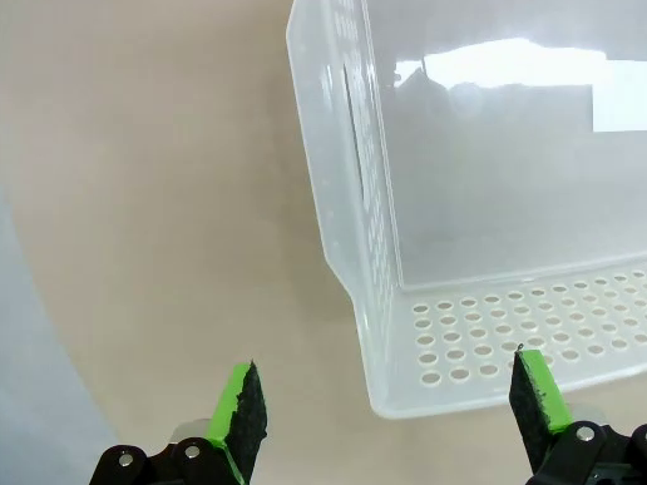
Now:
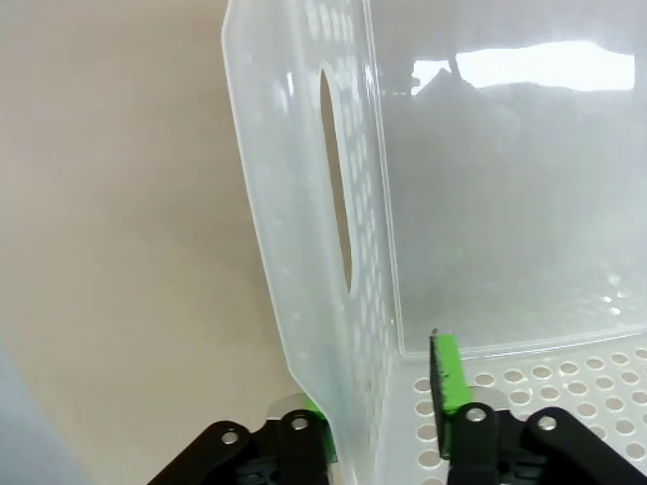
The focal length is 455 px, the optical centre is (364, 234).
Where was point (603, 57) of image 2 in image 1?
[541, 47]
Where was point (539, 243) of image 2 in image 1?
[504, 194]
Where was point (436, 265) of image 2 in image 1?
[425, 215]
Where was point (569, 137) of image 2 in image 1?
[520, 110]
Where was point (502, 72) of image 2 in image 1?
[463, 65]
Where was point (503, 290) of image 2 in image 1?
[479, 233]
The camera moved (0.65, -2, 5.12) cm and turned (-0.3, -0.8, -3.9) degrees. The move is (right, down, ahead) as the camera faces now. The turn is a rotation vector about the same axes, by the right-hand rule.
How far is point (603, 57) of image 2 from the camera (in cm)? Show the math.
In image 1: (541, 47)
Lens distortion: too large to triangulate
Depth by eye ≈ 14.2 cm
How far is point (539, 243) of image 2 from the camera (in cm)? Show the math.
In image 1: (504, 194)
Lens distortion: too large to triangulate
Depth by eye ≈ 17.0 cm
